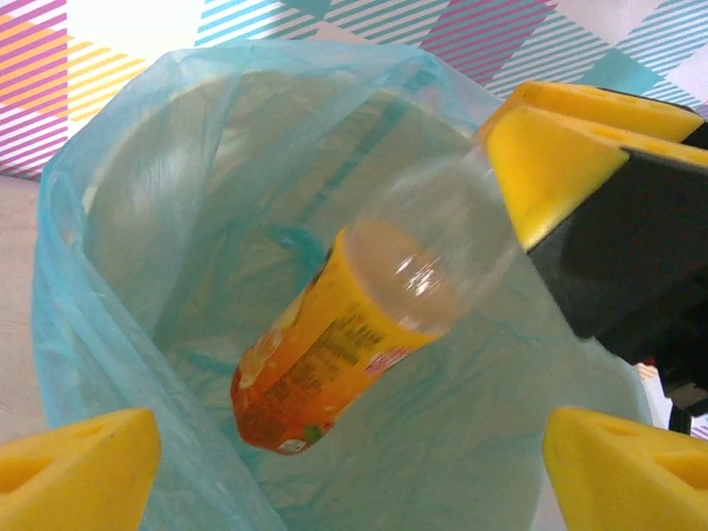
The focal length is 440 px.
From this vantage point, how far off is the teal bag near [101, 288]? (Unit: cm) 11.2 cm
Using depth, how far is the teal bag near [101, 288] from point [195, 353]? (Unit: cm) 24.2 cm
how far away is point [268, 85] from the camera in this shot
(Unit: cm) 20.6 cm
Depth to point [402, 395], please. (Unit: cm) 33.3 cm
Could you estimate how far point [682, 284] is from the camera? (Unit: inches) 4.5 in
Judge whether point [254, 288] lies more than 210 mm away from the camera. yep
